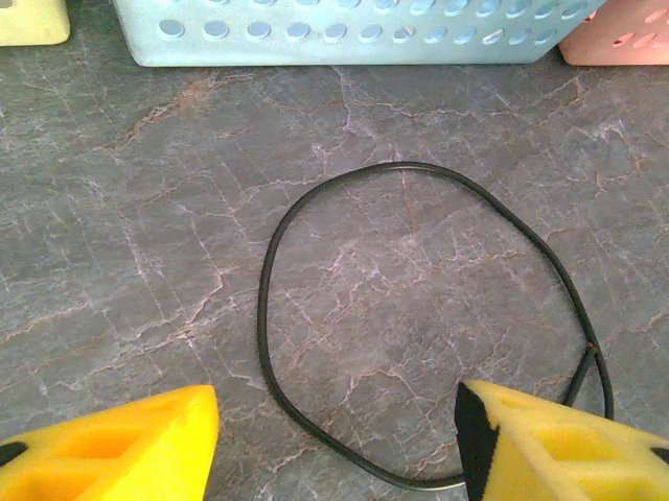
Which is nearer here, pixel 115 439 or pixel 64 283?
pixel 115 439

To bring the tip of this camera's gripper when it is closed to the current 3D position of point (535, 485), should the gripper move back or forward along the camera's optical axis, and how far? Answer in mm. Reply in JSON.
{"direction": "back", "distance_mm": 36}

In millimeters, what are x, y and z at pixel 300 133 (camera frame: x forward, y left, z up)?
(165, 12, 48)

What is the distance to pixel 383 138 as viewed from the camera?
0.574 ft

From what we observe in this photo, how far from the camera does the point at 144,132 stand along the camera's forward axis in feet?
0.487

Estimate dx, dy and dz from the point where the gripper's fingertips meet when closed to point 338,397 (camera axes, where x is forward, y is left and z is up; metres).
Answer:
(0.048, -0.002, -0.015)

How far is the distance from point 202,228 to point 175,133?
38 millimetres

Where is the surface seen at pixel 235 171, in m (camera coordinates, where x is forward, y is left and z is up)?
(0.153, 0.035, 0.030)

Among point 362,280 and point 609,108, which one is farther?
point 609,108

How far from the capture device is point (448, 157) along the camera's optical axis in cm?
18.2

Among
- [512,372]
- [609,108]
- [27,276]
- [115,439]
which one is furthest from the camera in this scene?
[609,108]

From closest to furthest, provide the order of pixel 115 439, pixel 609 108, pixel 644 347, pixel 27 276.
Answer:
pixel 115 439, pixel 27 276, pixel 644 347, pixel 609 108

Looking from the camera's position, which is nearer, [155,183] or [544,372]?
[155,183]

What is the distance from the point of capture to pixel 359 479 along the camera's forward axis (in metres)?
0.135

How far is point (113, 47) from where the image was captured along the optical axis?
15.4cm

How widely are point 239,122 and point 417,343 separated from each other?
0.357 ft

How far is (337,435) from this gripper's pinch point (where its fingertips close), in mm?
52

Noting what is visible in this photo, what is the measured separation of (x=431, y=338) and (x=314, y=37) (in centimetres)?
12.2

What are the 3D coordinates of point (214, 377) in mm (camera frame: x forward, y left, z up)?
(132, 37, -41)

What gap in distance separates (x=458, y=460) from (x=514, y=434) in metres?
0.093

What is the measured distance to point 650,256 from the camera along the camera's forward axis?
7.79 inches

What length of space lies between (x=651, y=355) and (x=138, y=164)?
228 millimetres

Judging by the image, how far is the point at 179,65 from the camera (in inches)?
6.06

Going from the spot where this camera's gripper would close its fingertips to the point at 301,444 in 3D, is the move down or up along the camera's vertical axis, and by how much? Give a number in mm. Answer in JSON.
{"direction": "down", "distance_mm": 28}

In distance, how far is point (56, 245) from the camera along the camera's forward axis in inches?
5.14

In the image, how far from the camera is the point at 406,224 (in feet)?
0.546

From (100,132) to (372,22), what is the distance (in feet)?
0.349
